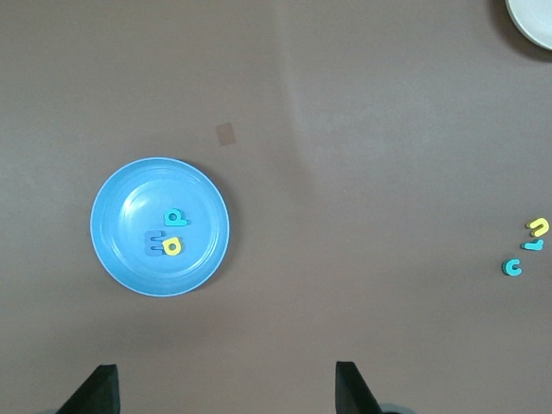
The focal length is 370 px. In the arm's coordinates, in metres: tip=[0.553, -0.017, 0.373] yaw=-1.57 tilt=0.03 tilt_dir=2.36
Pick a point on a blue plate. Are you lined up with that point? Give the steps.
Blue plate: at (126, 236)
Where the gripper would land: (251, 244)
Offset right in the image ~ -0.184 m
Offset up in the image ~ 0.016 m
Image right, in the arm's axes = (cos(yaw), sin(yaw)) = (cos(-1.57), sin(-1.57)) = (0.001, -1.000)
Image up, in the arm's axes = (-sin(yaw), cos(yaw)) = (1.000, 0.001)
Move = offset right * image right + offset up * image up = -0.184 * (0.001, -1.000) + 0.016 * (1.000, 0.001) = (0.016, 0.184) m
New position = tip + move = (0.553, -0.017) + (0.016, 0.184) = (0.569, 0.167) m
Distance to move = sqrt(0.016**2 + 0.184**2) = 0.185 m
Lined up (within 0.02 m)? 0.185 >= 0.02, so no
